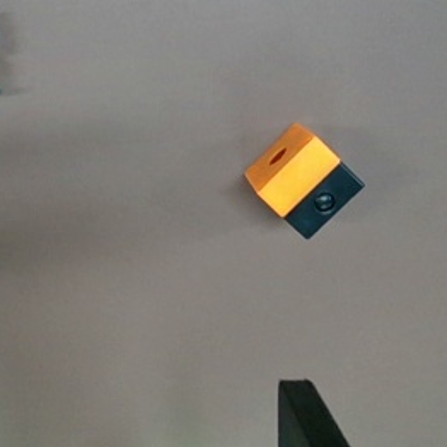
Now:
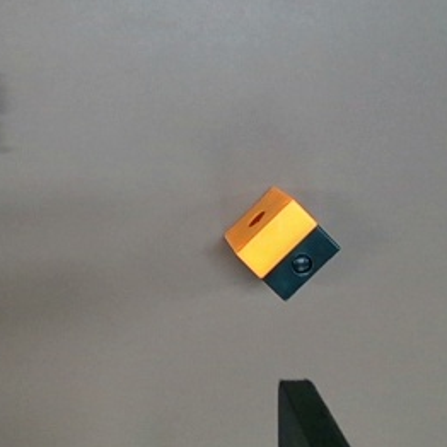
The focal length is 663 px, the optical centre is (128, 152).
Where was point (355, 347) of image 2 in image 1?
[379, 283]
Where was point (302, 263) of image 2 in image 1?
[325, 201]
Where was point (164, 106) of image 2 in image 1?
[180, 41]
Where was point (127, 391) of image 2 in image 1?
[148, 330]
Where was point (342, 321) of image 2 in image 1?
[365, 258]
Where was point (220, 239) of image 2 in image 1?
[241, 177]
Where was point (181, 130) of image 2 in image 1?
[199, 66]
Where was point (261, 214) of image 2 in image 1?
[283, 151]
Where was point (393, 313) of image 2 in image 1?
[418, 248]
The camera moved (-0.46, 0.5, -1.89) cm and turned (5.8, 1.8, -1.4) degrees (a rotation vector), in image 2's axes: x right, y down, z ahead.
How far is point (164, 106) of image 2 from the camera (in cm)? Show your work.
Same point in image 1: (180, 41)
Lens distortion: small
With the camera's turn undone = (180, 41) rotated by (-5.8, -1.8, 1.4) degrees = (160, 110)
Parallax in x = 160 - 164 = -4 px, too small to triangulate
Depth ≈ 65.5 cm
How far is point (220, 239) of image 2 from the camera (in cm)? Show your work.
Same point in image 1: (241, 177)
Lens distortion: small
With the camera's turn undone = (241, 177) rotated by (-5.8, -1.8, 1.4) degrees = (219, 247)
Parallax in y = 247 - 239 = 8 px, too small to triangulate
Depth ≈ 67.2 cm
